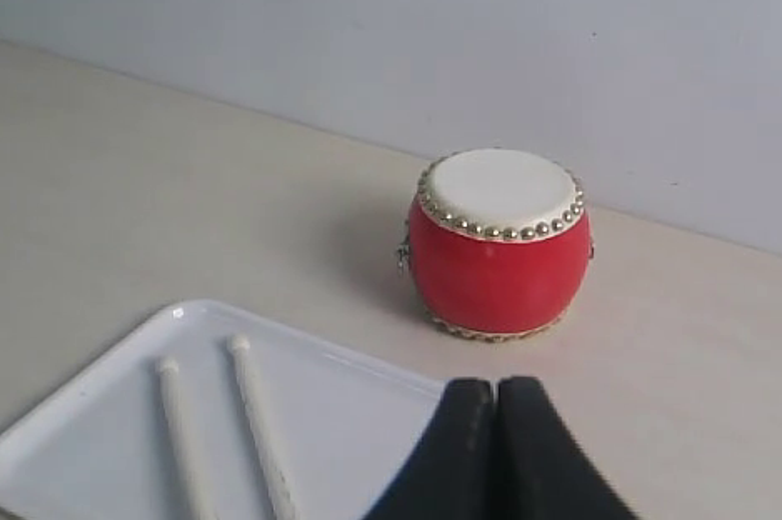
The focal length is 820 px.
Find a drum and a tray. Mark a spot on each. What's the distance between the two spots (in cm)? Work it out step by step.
Drum: pixel (501, 245), depth ≈ 53.5 cm
Tray: pixel (74, 452), depth ≈ 48.7 cm
Offset in the image plane ≈ 27.8 cm
Depth offset = 53.5 − 48.7 = 4.8 cm
Total distance = √(offset in the image plane² + depth offset²) = √(27.8² + 4.8²) = 28.2 cm
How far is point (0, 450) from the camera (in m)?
0.479
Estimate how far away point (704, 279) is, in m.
0.664
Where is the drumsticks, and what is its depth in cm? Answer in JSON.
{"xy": [267, 455], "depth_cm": 48.9}
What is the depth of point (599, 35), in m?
0.670
